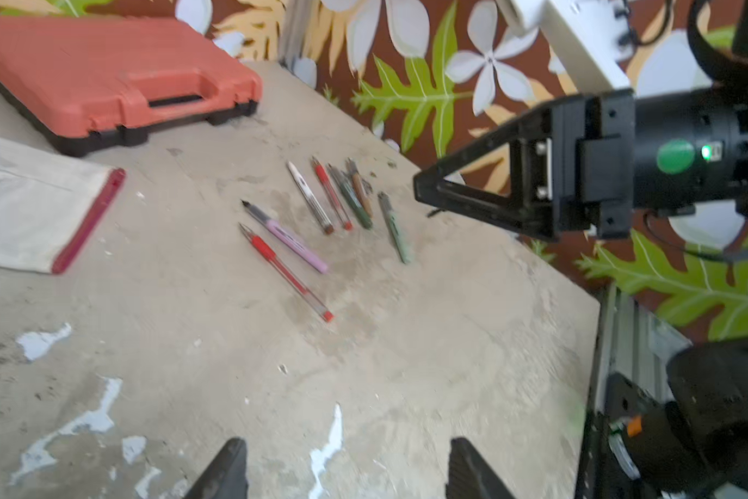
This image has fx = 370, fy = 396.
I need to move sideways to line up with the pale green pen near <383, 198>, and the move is 5 cm to the right.
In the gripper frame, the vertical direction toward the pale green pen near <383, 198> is down.
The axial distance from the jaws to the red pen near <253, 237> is 28 cm.
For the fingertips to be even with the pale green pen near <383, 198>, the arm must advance 43 cm.
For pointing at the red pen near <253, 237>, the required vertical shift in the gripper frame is down.
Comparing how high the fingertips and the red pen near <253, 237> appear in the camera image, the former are lower.
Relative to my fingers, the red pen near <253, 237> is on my left.
